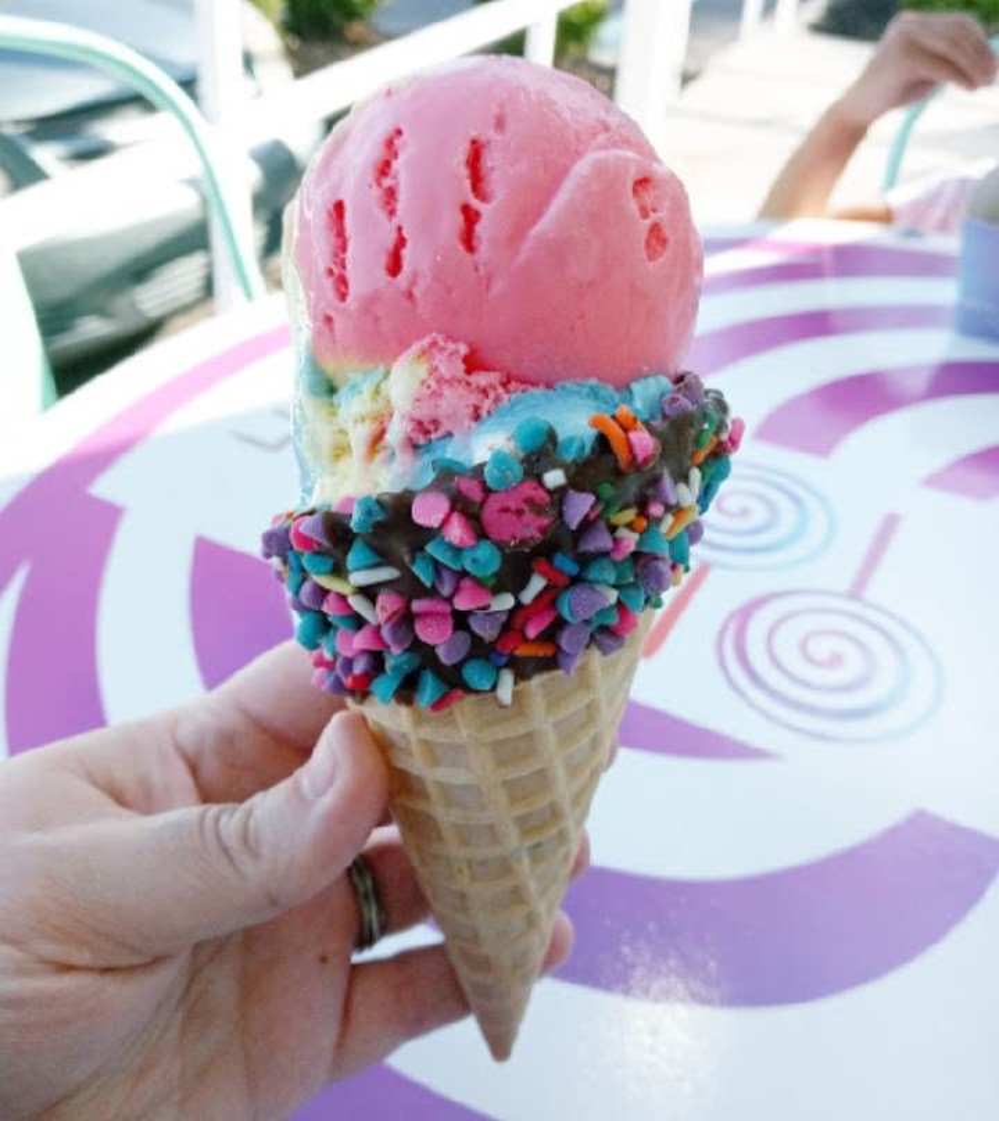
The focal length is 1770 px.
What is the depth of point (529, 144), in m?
0.327
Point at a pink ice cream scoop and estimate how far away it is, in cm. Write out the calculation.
Pixel: (497, 232)
Opposite edges: (294, 204), (699, 260)
Apparent size = sqrt((699 - 294)^2 + (260 - 204)^2) = 409 px
Real size: about 7.6 cm
Depth = focal length * real size / apparent size = 1770 * 7.6 / 409 = 32.9 cm
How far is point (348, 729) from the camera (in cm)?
35.6
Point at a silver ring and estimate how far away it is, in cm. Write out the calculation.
Pixel: (366, 903)
Opposite edges: (360, 856), (372, 945)
Apparent size = sqrt((372 - 360)^2 + (945 - 856)^2) = 90 px
Real size: about 2.1 cm
Depth = focal length * real size / apparent size = 1770 * 2.1 / 90 = 41.3 cm
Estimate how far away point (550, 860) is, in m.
0.371
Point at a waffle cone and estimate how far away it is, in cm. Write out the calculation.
Pixel: (501, 816)
Opposite edges: (493, 1053), (534, 679)
Apparent size = sqrt((534 - 493)^2 + (1053 - 679)^2) = 376 px
Real size: about 7.8 cm
Depth = focal length * real size / apparent size = 1770 * 7.8 / 376 = 36.7 cm
